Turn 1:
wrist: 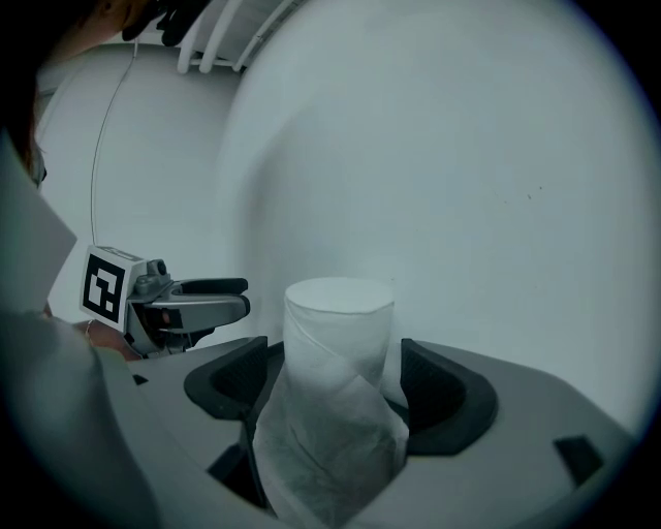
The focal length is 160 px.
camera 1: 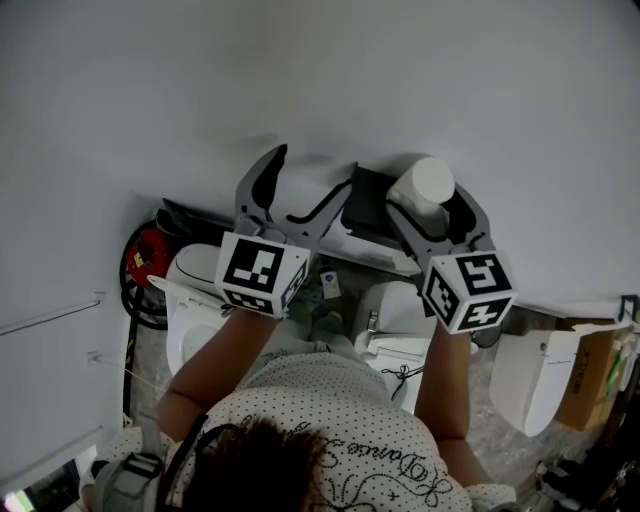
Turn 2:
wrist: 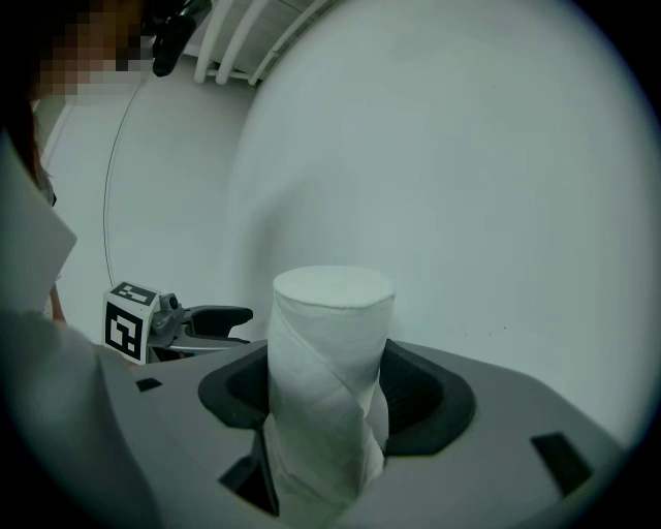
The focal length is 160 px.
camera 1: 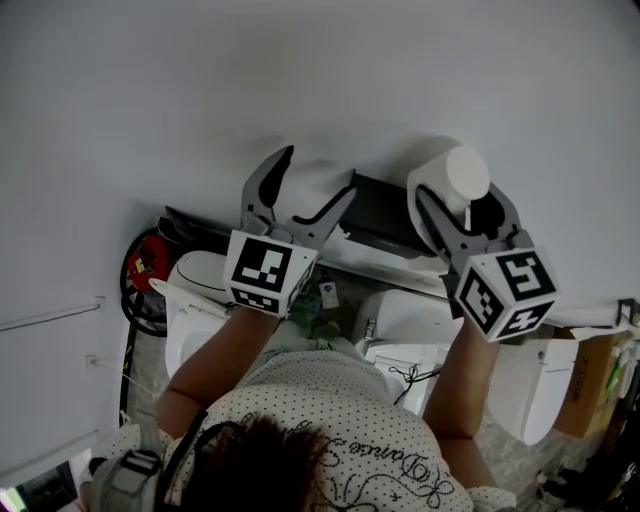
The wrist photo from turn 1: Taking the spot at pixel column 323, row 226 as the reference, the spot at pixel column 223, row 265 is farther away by 34 cm.
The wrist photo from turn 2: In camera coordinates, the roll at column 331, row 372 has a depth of 7 cm.
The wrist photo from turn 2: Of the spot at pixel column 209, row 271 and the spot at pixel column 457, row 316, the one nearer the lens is the spot at pixel column 457, row 316.
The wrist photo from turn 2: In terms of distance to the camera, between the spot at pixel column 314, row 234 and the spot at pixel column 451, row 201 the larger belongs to the spot at pixel column 314, row 234.
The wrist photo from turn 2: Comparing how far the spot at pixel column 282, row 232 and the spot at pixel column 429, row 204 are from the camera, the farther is the spot at pixel column 282, row 232.
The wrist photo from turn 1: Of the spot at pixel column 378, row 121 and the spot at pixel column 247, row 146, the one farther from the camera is the spot at pixel column 247, row 146.
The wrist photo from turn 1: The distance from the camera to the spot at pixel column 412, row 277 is 9 cm.
